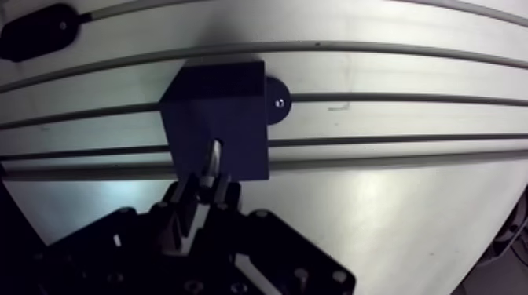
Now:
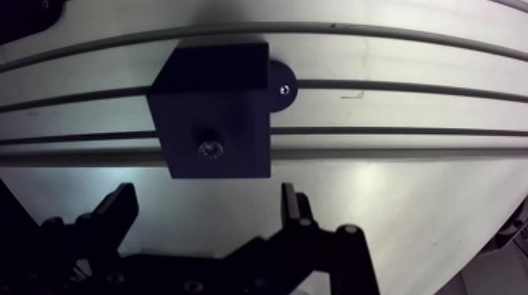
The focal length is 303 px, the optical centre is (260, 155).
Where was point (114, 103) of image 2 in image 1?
[123, 119]
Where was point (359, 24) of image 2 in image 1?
[341, 41]
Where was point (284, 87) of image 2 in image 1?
[279, 101]
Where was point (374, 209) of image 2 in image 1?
[368, 218]
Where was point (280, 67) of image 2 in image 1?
[275, 83]
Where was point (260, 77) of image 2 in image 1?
[255, 87]
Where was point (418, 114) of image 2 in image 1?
[402, 122]
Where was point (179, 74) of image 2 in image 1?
[185, 87]
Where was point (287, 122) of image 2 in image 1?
[282, 134]
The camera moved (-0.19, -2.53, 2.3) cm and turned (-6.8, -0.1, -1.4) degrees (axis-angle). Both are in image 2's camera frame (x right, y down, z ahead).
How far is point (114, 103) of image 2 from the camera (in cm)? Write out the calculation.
Match in image 1: (123, 119)
Lens distortion: too large to triangulate
Depth ≈ 25.4 cm
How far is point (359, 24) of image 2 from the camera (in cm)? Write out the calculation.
Match in image 1: (341, 41)
Lens distortion: too large to triangulate
Depth ≈ 20.4 cm
